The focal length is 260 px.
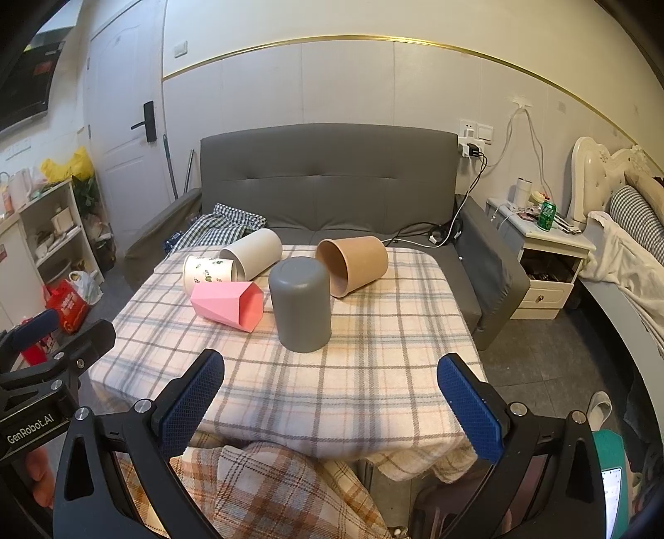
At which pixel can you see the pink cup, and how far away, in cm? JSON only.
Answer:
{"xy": [228, 305], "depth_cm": 30.4}

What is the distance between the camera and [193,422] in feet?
0.231

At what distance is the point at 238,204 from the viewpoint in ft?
3.529

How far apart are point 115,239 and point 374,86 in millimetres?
2134

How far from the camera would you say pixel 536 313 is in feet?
3.121

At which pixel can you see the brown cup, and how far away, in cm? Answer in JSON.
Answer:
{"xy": [352, 265], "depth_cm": 35.1}

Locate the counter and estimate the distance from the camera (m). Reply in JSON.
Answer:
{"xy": [373, 382], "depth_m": 0.270}

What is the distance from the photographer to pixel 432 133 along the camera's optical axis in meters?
0.842

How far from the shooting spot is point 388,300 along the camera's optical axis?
38.8cm

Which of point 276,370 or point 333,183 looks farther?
point 333,183

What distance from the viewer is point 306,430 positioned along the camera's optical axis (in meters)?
0.221

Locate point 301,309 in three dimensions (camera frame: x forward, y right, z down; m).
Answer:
(0.271, -0.032, 0.033)

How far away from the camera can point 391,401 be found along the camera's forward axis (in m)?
0.247

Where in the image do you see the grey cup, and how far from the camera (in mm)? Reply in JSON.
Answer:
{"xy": [300, 304], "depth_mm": 267}

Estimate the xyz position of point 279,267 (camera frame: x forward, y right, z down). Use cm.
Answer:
(28.2, -5.9, -1.3)

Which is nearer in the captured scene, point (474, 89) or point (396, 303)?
point (396, 303)

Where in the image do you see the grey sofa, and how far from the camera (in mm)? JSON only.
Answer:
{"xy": [332, 195], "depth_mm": 1008}

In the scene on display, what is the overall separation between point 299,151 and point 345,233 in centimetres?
39.3

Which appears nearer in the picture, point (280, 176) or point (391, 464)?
point (391, 464)

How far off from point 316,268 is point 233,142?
1002 mm

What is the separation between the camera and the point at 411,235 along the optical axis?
1.000 metres

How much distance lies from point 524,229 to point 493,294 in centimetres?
35.7
